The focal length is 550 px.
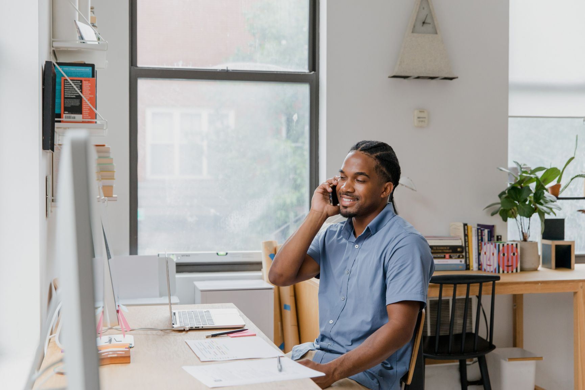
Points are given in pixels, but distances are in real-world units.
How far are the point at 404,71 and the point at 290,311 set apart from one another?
1679mm

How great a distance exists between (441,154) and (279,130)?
110 cm

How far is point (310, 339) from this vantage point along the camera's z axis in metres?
3.13

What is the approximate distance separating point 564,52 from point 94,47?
3.29 metres

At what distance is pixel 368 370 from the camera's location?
5.57 feet

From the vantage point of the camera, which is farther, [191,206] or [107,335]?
[191,206]

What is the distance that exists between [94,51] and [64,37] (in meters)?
0.20

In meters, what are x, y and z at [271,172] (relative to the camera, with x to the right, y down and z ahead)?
(-0.14, -0.15, 3.69)

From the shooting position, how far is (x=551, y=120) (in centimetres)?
397

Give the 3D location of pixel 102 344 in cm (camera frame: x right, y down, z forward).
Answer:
(-54, 43, 156)

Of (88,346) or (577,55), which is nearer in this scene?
(88,346)

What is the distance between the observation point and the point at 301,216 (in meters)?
3.73

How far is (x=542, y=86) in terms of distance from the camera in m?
3.94

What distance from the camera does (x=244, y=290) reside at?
3133 mm

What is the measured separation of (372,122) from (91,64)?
192cm

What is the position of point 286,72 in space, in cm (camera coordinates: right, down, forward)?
(-4, -83, 369)

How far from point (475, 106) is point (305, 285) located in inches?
67.1

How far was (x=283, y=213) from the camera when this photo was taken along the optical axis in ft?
12.1

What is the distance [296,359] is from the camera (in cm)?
185

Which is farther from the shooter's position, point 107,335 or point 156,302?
point 156,302

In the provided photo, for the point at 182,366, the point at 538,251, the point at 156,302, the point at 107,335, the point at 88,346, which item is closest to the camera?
the point at 88,346

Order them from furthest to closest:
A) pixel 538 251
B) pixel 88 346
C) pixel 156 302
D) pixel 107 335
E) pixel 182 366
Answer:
1. pixel 538 251
2. pixel 156 302
3. pixel 107 335
4. pixel 182 366
5. pixel 88 346

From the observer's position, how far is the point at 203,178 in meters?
3.61
